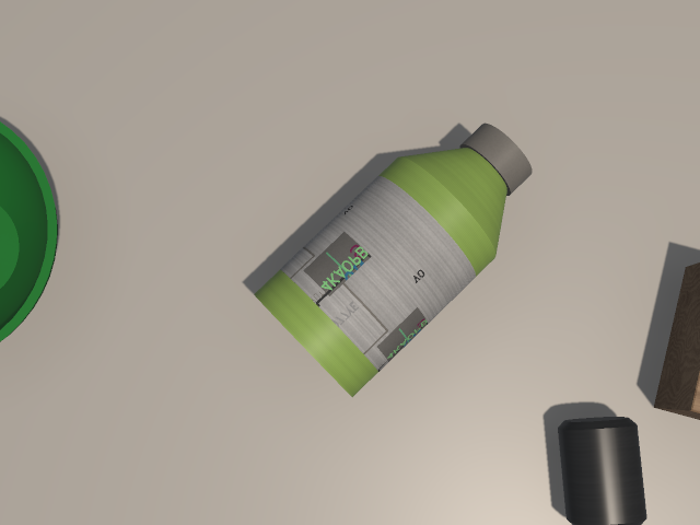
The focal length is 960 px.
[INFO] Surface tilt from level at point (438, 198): 6 degrees
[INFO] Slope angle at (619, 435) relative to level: 11 degrees
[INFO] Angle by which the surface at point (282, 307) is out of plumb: 60 degrees
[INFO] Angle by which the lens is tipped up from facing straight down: 7 degrees
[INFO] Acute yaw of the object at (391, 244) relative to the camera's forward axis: 44 degrees
